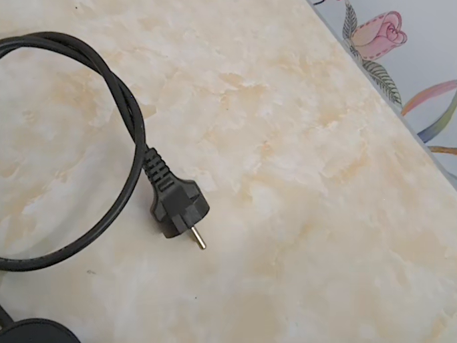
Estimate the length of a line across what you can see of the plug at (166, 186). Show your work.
Physical span ≈ 7.7 cm
Edge pixels: (146, 152), (204, 248)
Apparent span = √((204 − 146)² + (248 − 152)²) = 112 px
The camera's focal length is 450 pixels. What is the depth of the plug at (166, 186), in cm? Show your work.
Depth = focal length × physical span ÷ apparent span = 450 × 7.7 ÷ 112 = 30.9 cm
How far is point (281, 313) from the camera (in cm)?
32.4
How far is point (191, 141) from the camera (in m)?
0.366
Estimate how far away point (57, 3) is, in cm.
37.9
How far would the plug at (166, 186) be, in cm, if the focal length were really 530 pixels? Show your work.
Depth = focal length × physical span ÷ apparent span = 530 × 7.7 ÷ 112 = 36.4 cm
